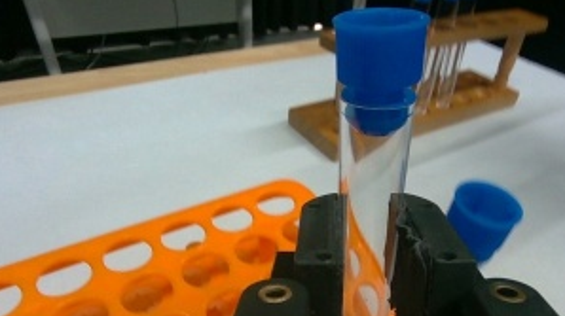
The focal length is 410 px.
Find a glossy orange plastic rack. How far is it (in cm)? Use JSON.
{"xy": [143, 286], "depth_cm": 15.3}
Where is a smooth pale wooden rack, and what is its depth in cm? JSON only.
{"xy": [482, 95], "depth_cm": 41.2}
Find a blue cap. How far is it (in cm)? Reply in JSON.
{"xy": [486, 212], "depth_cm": 9.9}
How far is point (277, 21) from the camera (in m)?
2.355
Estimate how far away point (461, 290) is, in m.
0.073
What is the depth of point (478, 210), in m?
0.100
